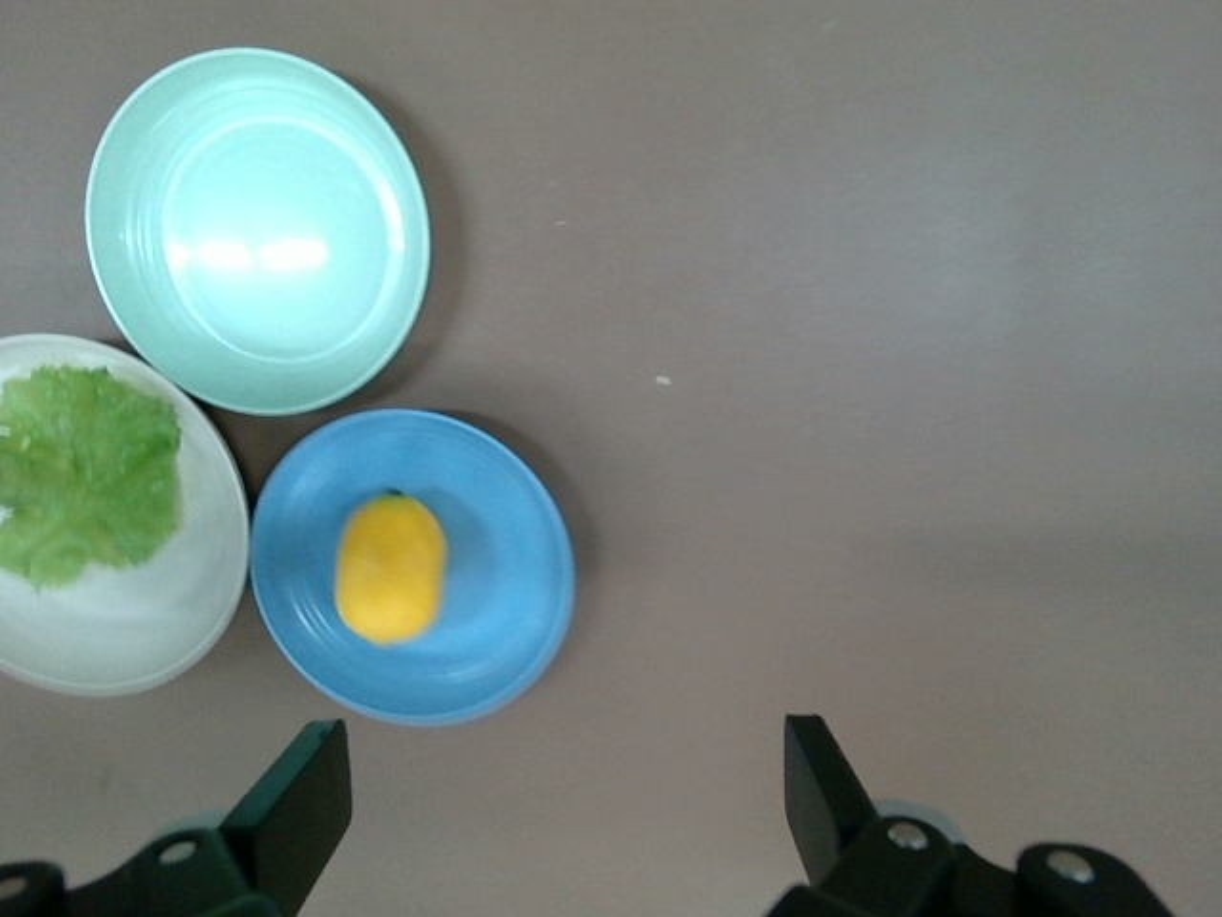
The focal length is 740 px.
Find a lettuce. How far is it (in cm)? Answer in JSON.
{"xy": [81, 474], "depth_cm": 41.9}
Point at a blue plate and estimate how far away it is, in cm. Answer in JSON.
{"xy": [516, 574], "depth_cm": 45.3}
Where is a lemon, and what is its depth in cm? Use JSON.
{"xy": [390, 568], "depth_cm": 40.6}
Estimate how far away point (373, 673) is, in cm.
47.2
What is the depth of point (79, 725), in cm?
50.9
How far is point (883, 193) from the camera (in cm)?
40.8
